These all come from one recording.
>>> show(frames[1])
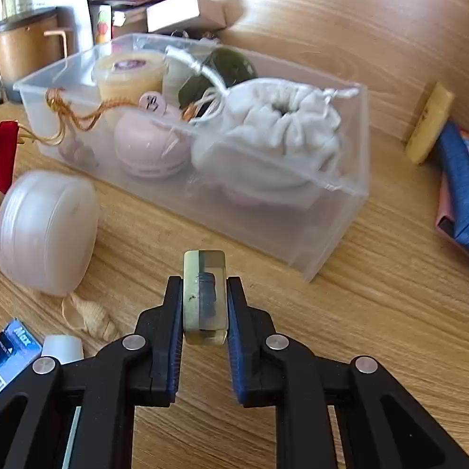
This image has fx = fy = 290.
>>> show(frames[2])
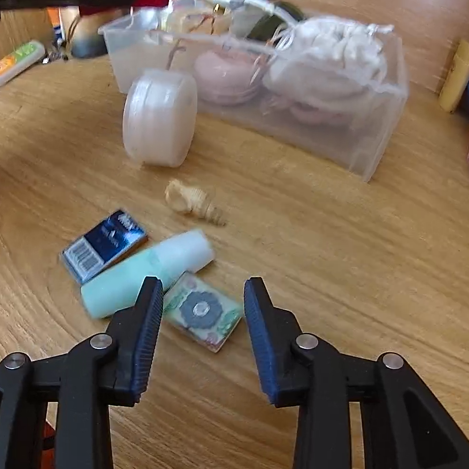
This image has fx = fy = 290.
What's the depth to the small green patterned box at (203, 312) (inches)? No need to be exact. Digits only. 5
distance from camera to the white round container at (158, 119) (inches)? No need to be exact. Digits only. 6
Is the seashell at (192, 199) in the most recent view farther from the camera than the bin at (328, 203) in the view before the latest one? yes
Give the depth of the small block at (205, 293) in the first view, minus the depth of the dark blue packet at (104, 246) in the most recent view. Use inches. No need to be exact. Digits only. -2
